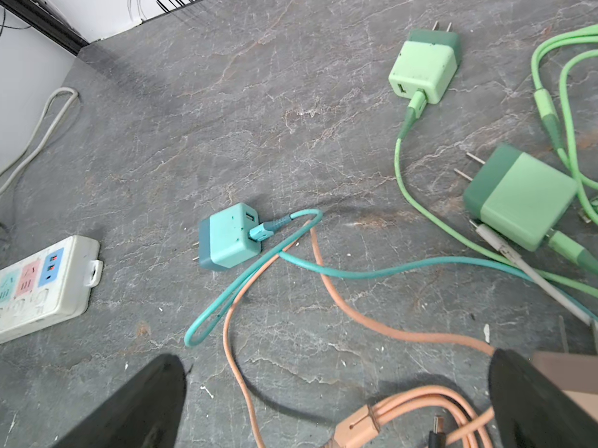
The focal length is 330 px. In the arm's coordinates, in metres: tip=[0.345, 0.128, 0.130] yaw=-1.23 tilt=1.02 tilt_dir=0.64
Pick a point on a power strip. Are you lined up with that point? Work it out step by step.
Power strip: pixel (35, 293)
Spot straight below the gripper: (427, 370)
Gap right in the picture ≈ -0.413 m
Gap up in the picture ≈ 0.065 m
Picture right, in the arm's axes = (cos(yaw), sin(yaw)) = (cos(-1.23), sin(-1.23)) = (0.334, -0.942)
Picture up, in the arm's axes = (-sin(yaw), cos(yaw)) = (0.942, 0.334)
Move = gap right · picture right + gap up · picture up = -0.413 · (0.334, -0.942) + 0.065 · (0.942, 0.334) = (-0.077, 0.411) m
Goal = tip + move = (0.345, 0.128) + (-0.077, 0.411) = (0.268, 0.539) m
Length of the move = √((-0.077)² + 0.411²) = 0.418 m
Lined up (within 0.02 m)? 0.418 ≥ 0.02, so no
